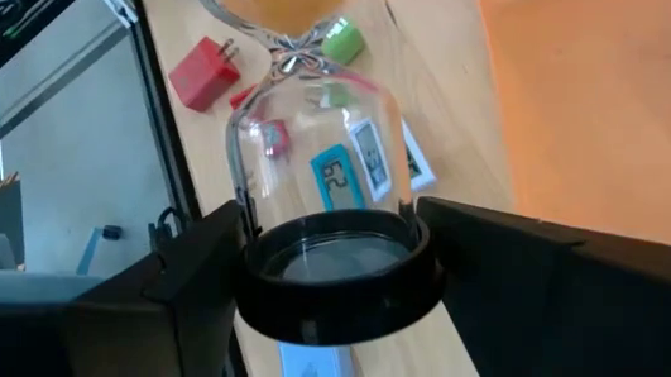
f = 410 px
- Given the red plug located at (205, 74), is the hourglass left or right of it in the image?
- Right.
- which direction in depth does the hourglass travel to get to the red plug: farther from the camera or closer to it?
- Farther.
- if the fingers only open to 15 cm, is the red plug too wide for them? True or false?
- False.
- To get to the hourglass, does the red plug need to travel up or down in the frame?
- Down.
